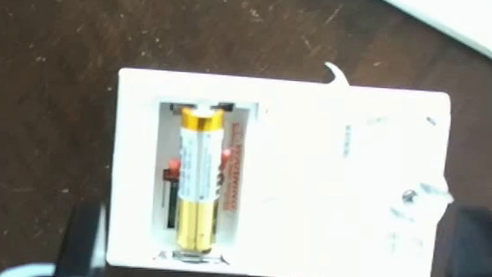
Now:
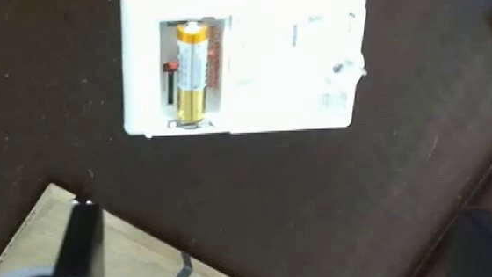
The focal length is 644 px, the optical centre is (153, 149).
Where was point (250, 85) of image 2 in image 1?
[281, 205]
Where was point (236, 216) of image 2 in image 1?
out of view
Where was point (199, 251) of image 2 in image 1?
out of view
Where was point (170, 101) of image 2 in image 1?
[169, 224]
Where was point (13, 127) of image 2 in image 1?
out of view
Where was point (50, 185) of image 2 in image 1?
out of view
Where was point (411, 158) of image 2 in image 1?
out of view
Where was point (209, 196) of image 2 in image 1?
out of view
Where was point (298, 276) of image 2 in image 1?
out of view
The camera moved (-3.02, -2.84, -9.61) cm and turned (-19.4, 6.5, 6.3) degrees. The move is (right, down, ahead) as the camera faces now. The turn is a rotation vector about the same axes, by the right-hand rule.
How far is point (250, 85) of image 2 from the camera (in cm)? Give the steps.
In image 1: (281, 205)
Lens distortion: small
With the camera's turn undone = (281, 205) rotated by (19.4, -6.5, -6.3) degrees = (202, -26)
Shift in y = -26 − 85 = -111 px
Pixels from centre = -26 − 149 = -175 px
Depth = (focal length × move down − pixels from centre × move ahead) ÷ shift = (644 × (-2.84) − (-175) × (-9.61)) ÷ (-111) = (-1828.96 − 1681.75) ÷ (-111) = -3510.71 ÷ (-111) = 31.6 cm
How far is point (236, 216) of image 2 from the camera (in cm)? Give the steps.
In image 1: out of view, so can't triangulate
Depth ≈ 39.0 cm
